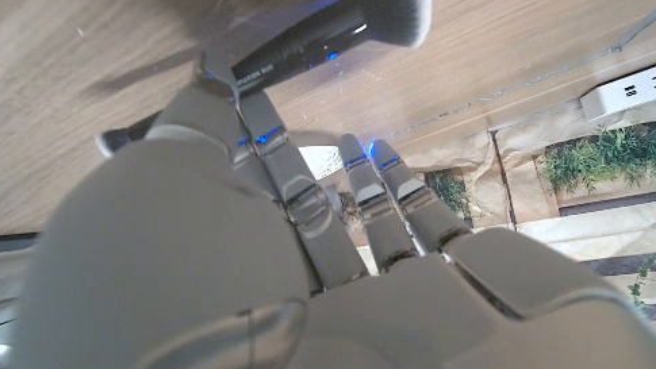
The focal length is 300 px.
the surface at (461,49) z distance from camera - 8.5 inches
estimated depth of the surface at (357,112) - 11.1 inches
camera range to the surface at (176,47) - 5.4 inches
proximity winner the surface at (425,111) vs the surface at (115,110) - The surface at (115,110)
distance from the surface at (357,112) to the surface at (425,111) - 4.0 inches
